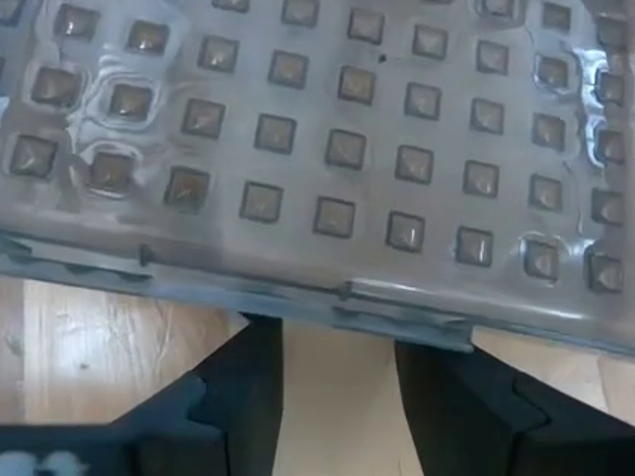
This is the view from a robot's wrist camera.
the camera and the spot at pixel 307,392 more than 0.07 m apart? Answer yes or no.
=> yes
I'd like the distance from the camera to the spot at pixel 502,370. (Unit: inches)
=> 3.0
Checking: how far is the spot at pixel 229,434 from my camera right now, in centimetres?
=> 5.7
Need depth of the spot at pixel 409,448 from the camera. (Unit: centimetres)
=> 10.7
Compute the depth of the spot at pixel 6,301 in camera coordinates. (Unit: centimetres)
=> 9.5
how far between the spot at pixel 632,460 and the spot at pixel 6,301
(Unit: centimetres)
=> 10.5
